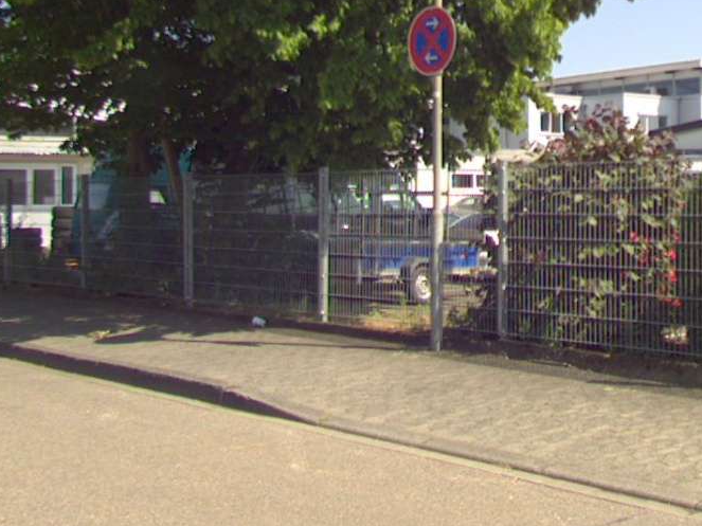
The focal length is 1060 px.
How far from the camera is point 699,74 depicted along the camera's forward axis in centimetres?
6869

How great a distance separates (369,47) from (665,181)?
3838 mm

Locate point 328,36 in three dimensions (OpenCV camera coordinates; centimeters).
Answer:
(-23, -249, 1199)

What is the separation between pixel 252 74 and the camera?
1196 cm

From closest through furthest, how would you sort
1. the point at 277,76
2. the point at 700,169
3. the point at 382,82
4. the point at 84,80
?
the point at 700,169, the point at 382,82, the point at 84,80, the point at 277,76

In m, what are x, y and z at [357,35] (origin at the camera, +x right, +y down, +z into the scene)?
(0.08, -2.23, 10.62)

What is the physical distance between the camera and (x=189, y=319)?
1067cm

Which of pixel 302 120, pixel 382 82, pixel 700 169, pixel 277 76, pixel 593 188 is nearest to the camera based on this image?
pixel 700 169

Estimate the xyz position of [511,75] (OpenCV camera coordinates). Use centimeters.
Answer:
(171, -192, 1098)

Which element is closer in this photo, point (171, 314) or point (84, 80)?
point (171, 314)

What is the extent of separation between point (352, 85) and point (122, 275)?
4943 mm

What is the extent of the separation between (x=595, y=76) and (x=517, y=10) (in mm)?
1404

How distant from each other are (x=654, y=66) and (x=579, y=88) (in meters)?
66.6

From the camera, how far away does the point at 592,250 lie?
27.6ft

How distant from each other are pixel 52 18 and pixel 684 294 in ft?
25.2

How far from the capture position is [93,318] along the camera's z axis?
37.0 feet

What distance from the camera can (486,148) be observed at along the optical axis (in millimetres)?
9601

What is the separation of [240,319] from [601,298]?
144 inches

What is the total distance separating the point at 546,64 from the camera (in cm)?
1355

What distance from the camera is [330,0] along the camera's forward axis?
10.5 metres

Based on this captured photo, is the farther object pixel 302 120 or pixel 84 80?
pixel 84 80

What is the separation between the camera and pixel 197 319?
10781mm

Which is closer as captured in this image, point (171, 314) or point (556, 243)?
point (556, 243)
